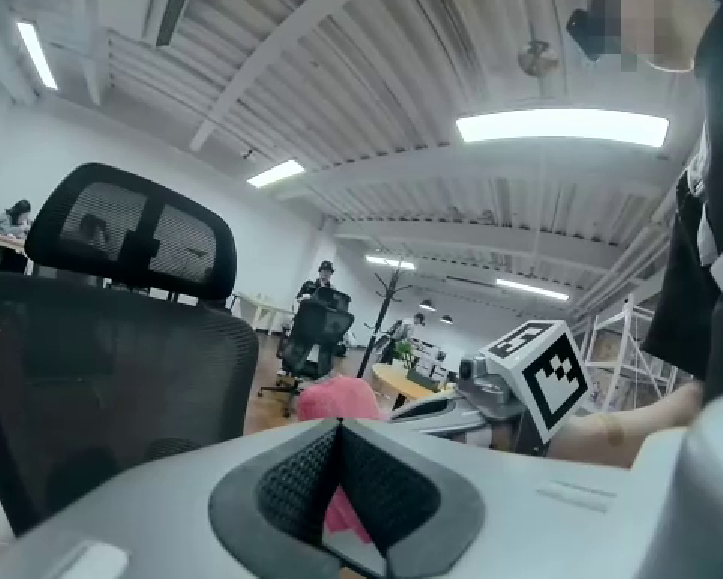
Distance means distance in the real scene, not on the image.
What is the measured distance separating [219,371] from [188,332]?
0.09 m

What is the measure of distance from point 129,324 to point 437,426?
0.36 meters

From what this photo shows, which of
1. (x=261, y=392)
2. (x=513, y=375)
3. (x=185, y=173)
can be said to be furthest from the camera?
(x=185, y=173)

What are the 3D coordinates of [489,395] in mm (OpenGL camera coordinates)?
(90, -71, -137)

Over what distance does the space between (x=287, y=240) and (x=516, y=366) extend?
14.438 ft

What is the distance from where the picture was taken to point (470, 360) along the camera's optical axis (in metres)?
0.17

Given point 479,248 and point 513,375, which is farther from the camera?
point 479,248

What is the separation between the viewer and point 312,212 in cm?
443.9

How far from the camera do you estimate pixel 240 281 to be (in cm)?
358.1

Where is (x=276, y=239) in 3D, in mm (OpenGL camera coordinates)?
(-1545, 952, -3983)

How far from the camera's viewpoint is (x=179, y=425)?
23.7 centimetres

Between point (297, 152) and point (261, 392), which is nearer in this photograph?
point (261, 392)

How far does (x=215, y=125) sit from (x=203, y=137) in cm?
42.9

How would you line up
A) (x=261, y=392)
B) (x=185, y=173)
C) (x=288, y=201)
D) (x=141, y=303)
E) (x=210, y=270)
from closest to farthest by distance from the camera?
(x=141, y=303) < (x=210, y=270) < (x=261, y=392) < (x=185, y=173) < (x=288, y=201)

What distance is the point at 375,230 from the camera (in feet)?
13.53

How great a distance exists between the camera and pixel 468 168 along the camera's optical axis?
1.86 meters

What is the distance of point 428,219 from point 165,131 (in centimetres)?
412.2

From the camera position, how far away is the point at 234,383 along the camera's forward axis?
0.34 m

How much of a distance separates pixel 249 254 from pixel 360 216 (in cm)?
215.2

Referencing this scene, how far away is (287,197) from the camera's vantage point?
3.60m

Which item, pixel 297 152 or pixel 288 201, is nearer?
pixel 297 152

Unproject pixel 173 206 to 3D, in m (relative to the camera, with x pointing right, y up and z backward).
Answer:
(-0.260, 0.124, -0.250)

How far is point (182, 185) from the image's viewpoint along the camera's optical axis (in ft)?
8.44
